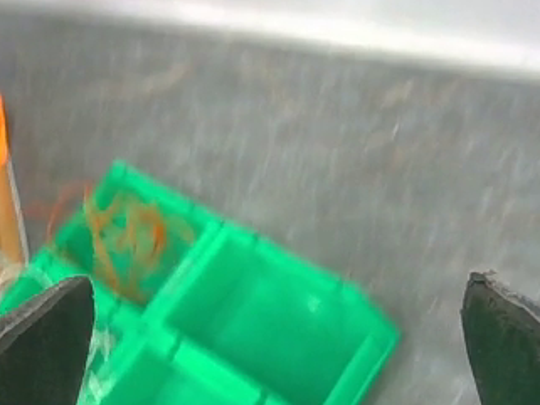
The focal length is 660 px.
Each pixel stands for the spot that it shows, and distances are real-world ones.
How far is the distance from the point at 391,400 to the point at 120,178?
33.6 cm

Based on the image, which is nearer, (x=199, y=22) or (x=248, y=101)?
(x=248, y=101)

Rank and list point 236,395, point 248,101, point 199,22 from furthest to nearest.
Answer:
point 199,22, point 248,101, point 236,395

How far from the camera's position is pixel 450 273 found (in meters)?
0.621

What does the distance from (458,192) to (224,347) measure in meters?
0.280

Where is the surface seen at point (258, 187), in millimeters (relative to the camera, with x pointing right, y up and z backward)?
(-12, 16, -714)

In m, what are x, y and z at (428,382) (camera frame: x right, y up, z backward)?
(0.140, -0.159, -0.572)

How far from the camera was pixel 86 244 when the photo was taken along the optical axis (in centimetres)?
67.7

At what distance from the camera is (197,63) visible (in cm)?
83.0

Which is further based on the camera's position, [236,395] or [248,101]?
[248,101]

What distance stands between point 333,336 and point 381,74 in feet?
1.056

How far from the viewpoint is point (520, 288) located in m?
0.601

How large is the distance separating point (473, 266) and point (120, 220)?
0.353 metres

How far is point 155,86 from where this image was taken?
2.700 feet

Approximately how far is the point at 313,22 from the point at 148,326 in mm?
440

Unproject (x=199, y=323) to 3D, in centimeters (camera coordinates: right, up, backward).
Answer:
(-6.6, -11.4, -61.8)

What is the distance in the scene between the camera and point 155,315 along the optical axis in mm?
569

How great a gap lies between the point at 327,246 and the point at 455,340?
0.507ft

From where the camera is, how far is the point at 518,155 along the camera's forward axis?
26.52 inches

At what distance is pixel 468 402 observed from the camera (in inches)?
21.94

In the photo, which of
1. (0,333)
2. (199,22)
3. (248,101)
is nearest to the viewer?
(0,333)

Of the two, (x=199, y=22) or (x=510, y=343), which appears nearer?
(x=510, y=343)

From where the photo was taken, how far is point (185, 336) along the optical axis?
0.607m
